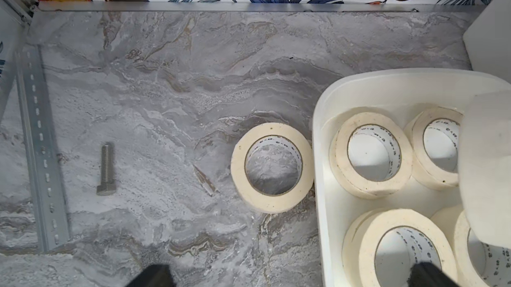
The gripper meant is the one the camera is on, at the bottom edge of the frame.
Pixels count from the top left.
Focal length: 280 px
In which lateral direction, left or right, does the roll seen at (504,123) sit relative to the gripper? right
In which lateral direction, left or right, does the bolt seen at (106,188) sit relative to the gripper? left
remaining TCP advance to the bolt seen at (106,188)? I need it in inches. 8.8 in
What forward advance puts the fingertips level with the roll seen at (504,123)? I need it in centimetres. 11.8 cm
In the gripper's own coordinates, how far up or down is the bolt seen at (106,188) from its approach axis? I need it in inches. 5.6 in down
